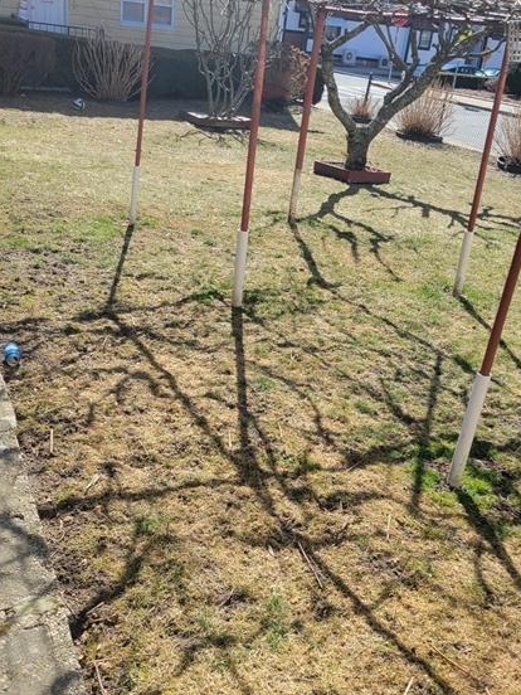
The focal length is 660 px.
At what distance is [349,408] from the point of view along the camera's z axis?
3701mm

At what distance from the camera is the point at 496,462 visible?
134 inches

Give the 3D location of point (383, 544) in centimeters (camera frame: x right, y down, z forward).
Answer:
(50, 80, 274)

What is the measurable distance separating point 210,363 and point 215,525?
142 centimetres

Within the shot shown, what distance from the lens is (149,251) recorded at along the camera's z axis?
18.9 ft

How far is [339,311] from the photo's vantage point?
499 cm

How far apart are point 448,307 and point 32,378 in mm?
3289

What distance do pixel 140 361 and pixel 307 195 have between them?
17.0ft

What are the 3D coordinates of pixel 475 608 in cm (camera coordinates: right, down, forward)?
(80, 97, 248)

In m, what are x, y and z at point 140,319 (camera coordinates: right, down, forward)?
(-0.80, -0.19, 4.46)

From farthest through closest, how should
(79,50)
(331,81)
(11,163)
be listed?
(79,50) → (331,81) → (11,163)

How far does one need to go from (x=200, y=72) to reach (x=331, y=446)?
13022 millimetres

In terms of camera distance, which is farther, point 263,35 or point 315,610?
point 263,35

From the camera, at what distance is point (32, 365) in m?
3.72

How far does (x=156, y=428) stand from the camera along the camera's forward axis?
10.9 ft

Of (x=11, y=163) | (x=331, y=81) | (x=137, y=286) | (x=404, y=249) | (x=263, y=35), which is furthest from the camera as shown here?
(x=331, y=81)

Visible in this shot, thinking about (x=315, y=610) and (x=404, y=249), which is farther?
(x=404, y=249)

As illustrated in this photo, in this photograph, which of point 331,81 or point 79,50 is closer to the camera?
point 331,81

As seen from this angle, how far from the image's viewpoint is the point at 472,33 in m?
8.54

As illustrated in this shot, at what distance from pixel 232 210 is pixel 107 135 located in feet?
14.4

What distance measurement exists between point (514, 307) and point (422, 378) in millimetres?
1914

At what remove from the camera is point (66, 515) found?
2703 millimetres

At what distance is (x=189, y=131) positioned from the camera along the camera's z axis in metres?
12.1
